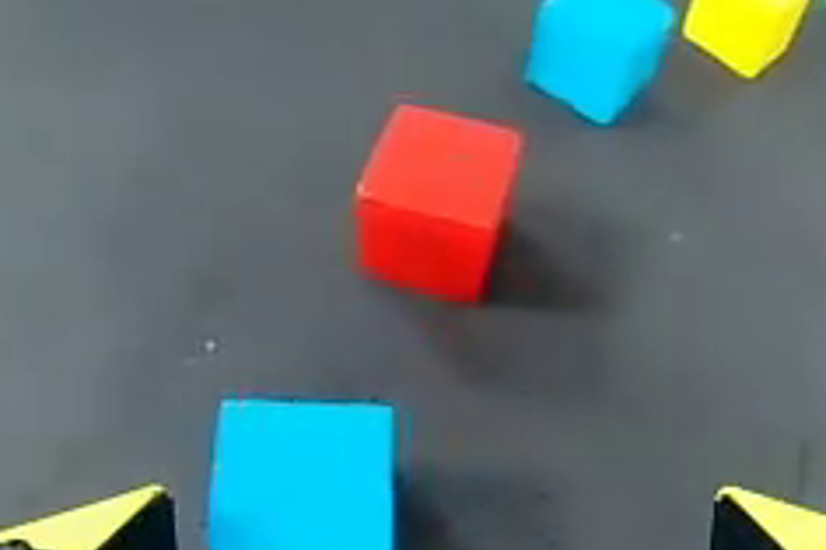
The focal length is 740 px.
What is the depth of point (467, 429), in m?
0.156
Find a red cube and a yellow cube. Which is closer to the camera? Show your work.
Red cube: pixel (442, 169), depth: about 16.0 cm
Yellow cube: pixel (747, 5), depth: about 22.5 cm
Comparison: 16.0 < 22.5
Answer: red cube
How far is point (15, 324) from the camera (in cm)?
15.8
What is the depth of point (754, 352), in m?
0.174
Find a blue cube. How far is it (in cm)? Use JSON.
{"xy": [302, 467], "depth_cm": 11.8}
